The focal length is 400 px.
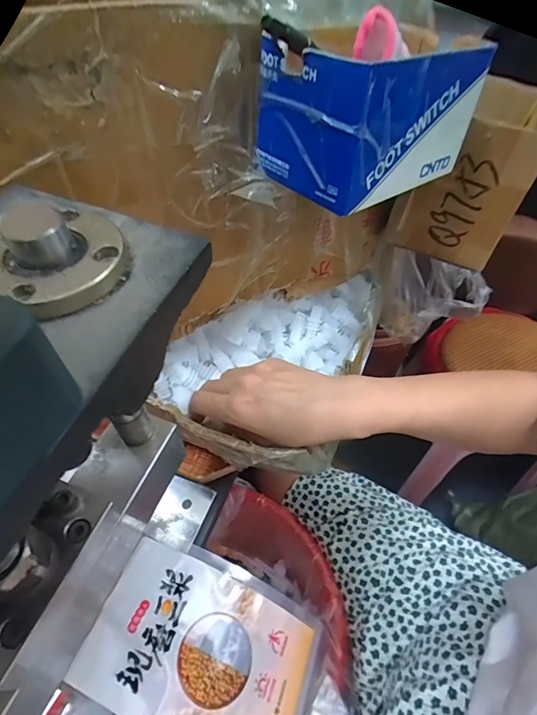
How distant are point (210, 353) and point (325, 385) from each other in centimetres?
13.1

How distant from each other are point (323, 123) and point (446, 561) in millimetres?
476

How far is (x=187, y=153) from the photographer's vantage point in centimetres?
24.0

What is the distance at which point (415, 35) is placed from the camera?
10.65 inches

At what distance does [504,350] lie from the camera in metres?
0.776

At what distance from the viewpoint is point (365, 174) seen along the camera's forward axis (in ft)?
0.711

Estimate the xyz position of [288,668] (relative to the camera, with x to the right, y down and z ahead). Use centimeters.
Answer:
(1.4, 21.6, 27.9)

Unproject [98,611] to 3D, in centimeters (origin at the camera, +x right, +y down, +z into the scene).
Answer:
(-11.2, 16.8, 26.6)

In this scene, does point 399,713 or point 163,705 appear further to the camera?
point 399,713

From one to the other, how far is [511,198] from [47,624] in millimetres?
439

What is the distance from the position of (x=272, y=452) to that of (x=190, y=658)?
13.9 centimetres

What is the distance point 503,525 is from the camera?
33.43 inches

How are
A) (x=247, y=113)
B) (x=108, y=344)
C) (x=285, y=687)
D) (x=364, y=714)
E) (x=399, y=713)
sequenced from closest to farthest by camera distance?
(x=108, y=344) → (x=247, y=113) → (x=285, y=687) → (x=399, y=713) → (x=364, y=714)

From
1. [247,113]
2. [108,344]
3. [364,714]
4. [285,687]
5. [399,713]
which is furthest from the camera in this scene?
[364,714]

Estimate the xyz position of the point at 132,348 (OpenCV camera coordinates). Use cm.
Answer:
(-4.4, -0.3, 13.1)

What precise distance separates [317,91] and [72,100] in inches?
4.77

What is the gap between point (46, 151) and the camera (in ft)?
0.690

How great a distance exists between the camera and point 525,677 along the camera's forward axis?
24.7 cm

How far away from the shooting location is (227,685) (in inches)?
10.03

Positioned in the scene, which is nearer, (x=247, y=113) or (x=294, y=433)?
(x=247, y=113)

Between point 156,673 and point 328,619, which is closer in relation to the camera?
point 156,673

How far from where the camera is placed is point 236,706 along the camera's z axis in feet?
0.822

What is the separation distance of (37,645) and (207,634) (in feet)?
0.343
